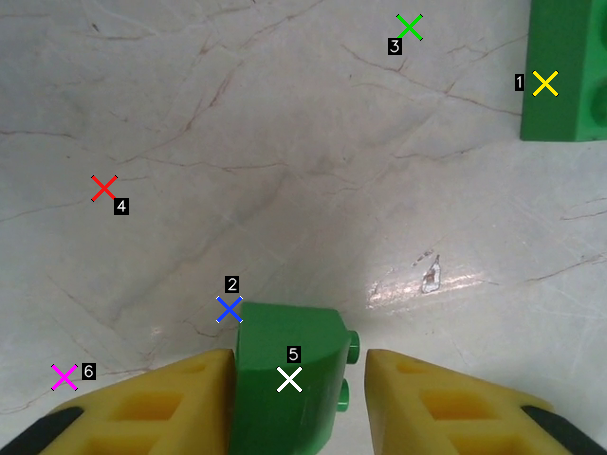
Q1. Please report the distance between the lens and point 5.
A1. 8.0 centimetres

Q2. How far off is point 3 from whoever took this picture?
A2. 9.4 centimetres

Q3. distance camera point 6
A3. 10.6 centimetres

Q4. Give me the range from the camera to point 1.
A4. 9.5 centimetres

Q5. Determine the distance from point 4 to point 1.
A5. 11.6 centimetres

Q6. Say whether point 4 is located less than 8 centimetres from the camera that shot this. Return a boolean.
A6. False

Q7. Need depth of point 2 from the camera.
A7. 10.7 centimetres

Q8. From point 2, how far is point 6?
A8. 5.1 centimetres

